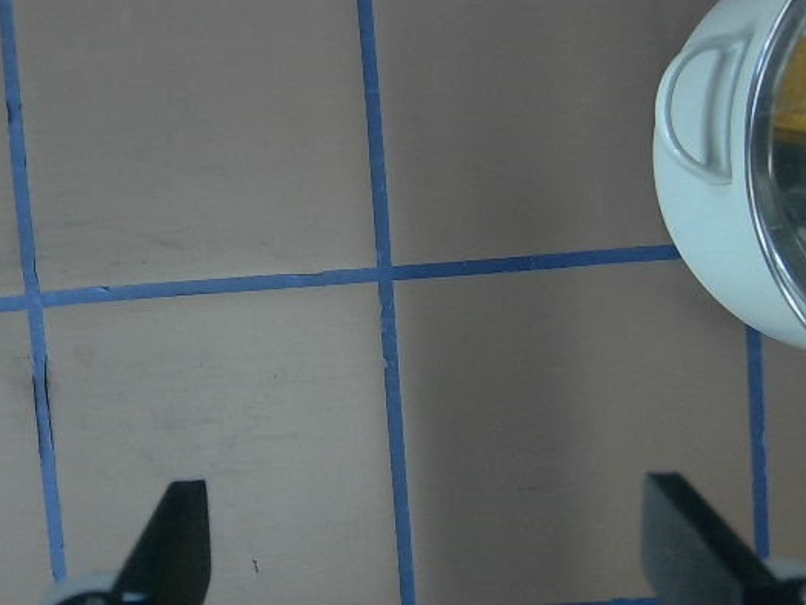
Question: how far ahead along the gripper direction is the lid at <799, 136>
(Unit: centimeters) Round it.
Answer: 24

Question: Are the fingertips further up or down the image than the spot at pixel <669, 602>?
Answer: up

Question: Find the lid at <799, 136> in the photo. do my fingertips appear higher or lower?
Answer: lower

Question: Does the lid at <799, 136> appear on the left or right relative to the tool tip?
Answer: right

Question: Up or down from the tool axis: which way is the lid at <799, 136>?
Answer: up

